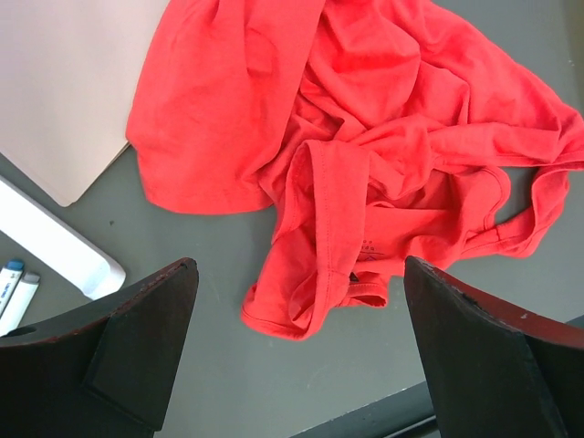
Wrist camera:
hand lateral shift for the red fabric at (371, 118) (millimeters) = right by 59
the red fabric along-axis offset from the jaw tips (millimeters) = 169
